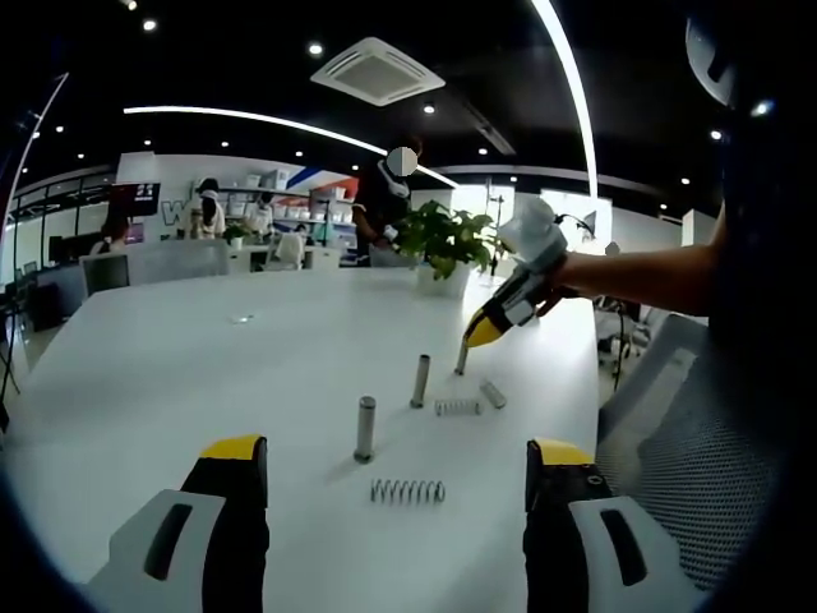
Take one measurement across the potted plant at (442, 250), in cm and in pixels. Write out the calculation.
True span: about 33.7 cm
Endpoints: (398, 239), (489, 262)
Span in the image = sqrt((489 - 398)^2 + (262 - 239)^2) = 94 px
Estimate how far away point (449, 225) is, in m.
0.820
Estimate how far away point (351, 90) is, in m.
1.859
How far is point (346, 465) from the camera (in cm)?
18.7
